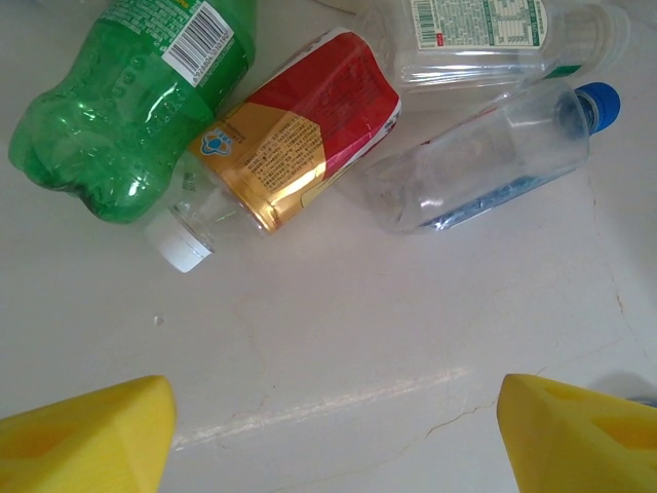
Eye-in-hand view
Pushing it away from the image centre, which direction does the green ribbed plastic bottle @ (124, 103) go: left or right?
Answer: Left
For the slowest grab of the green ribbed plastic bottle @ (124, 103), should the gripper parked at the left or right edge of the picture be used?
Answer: Right
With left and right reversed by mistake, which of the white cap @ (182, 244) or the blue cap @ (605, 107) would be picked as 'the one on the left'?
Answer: The blue cap
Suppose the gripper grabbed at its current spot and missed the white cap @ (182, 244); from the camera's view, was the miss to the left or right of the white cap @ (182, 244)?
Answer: Right
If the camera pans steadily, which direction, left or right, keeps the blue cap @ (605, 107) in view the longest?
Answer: Right
